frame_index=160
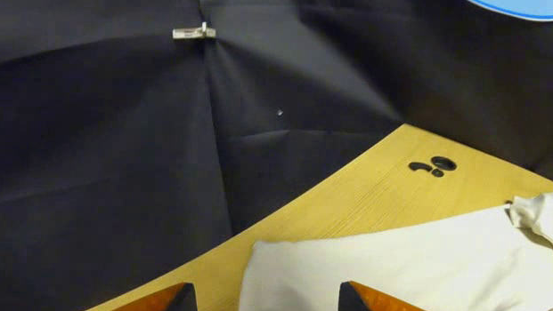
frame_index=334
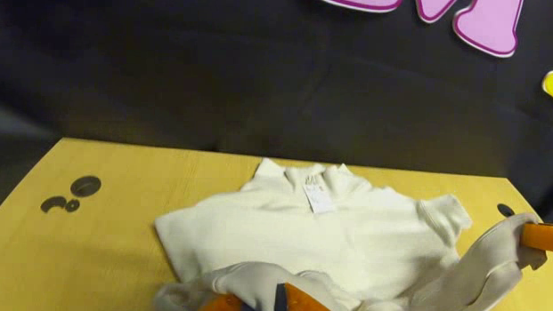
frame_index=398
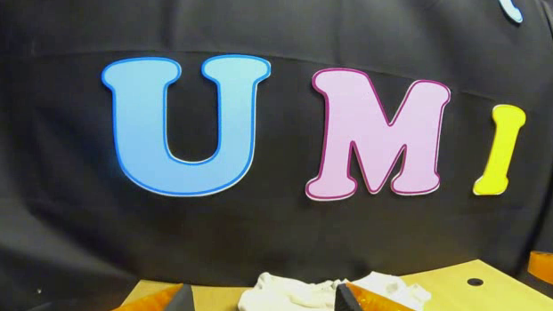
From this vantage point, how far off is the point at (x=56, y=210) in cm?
Roughly 53.2cm.
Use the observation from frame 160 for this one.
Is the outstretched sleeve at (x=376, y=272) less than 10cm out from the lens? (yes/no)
No.
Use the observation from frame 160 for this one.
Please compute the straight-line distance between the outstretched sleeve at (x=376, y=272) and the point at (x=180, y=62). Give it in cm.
Roughly 57.0cm.
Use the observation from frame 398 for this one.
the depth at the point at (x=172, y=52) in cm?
Roughly 48.7cm.
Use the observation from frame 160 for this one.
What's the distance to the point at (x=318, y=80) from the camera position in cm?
Roughly 63.8cm.
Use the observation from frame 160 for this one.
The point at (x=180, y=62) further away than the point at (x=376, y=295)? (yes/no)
Yes.
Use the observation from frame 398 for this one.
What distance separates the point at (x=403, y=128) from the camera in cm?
Roughly 57.2cm.
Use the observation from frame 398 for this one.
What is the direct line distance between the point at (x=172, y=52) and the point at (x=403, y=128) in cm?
Roughly 50.6cm.
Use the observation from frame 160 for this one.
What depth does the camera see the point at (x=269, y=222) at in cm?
Roughly 35.8cm.
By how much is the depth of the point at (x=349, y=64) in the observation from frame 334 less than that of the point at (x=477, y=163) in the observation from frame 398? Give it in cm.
27.9cm.
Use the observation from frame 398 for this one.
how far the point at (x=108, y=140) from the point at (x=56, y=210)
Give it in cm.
Roughly 26.9cm.
